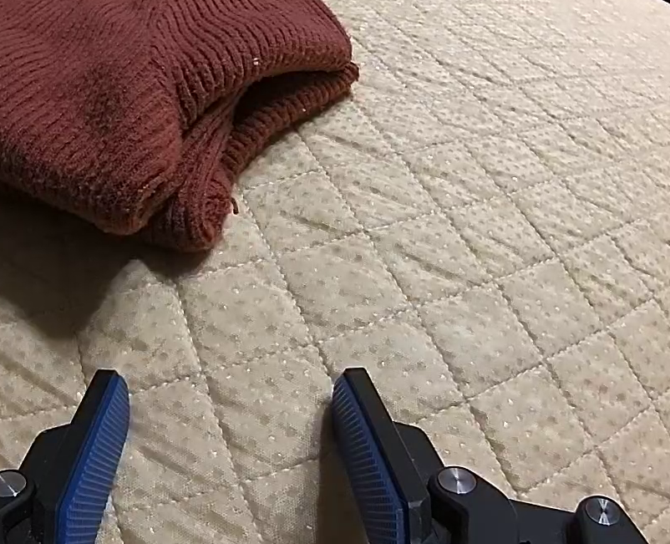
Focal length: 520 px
Between the surface at (32, 415) and the surface at (535, 348), the more distant from the lens is the surface at (535, 348).
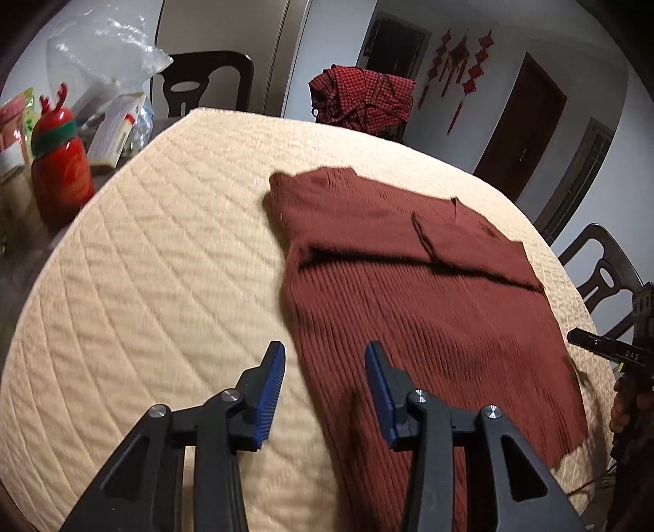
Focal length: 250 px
Between the surface at (442, 223) and the surface at (455, 411), the more distant from the lens is the surface at (442, 223).
